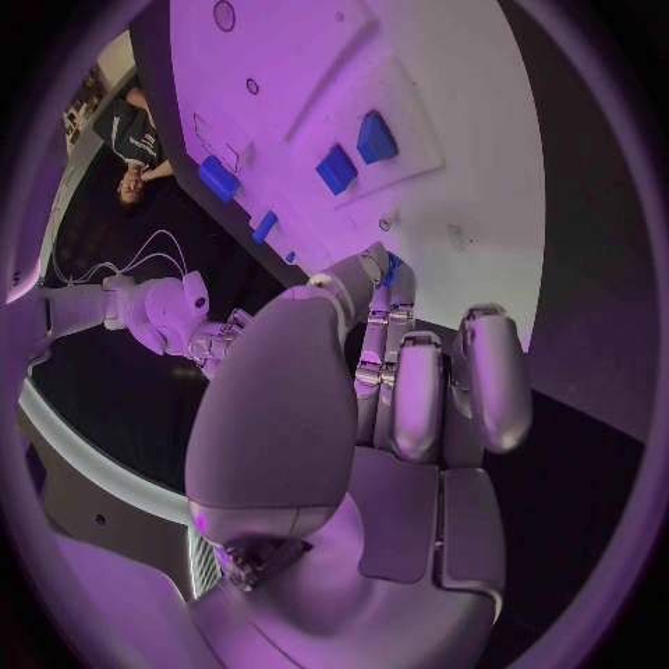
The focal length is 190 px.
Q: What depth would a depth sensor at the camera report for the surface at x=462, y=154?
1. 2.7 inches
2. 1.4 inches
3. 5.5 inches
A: 1.
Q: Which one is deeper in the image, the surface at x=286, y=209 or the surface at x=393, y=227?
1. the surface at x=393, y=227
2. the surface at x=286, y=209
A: 2.
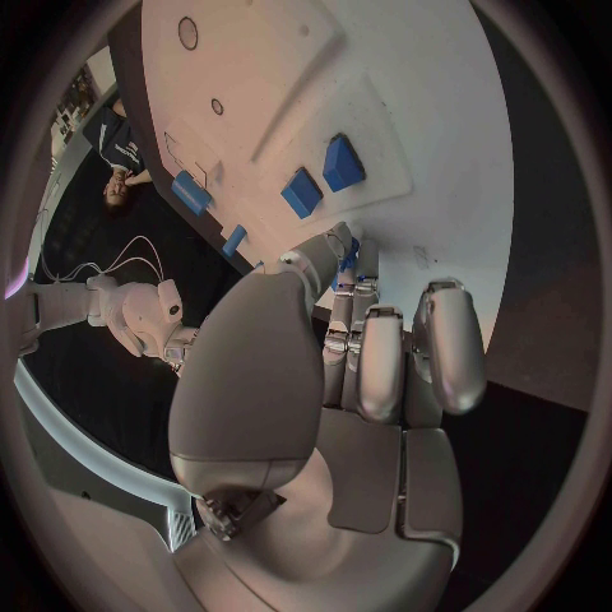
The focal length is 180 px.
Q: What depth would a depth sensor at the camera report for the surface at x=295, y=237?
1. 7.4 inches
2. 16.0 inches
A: 1.
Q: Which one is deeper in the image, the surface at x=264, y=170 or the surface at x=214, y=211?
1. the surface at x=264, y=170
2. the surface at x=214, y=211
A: 2.
